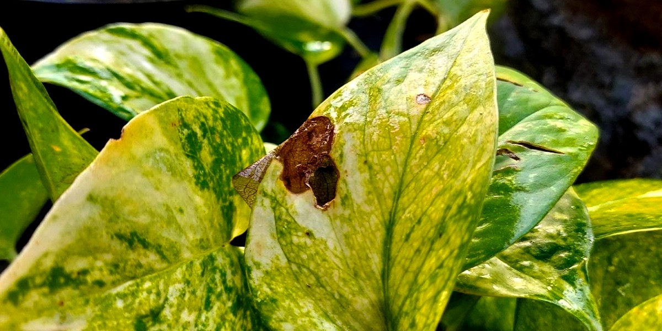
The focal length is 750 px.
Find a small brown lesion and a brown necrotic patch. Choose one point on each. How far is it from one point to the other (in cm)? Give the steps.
Small brown lesion: pixel (534, 147), depth ≈ 21.9 cm
Brown necrotic patch: pixel (310, 161), depth ≈ 19.3 cm
Offset in the image plane ≈ 6.5 cm
Depth offset = 21.9 − 19.3 = 2.6 cm
Straight-line distance = √(offset in the image plane² + depth offset²) = √(6.5² + 2.6²) = 7.0 cm
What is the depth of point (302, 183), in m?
0.191
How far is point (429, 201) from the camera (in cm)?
18.0
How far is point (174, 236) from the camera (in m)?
0.189
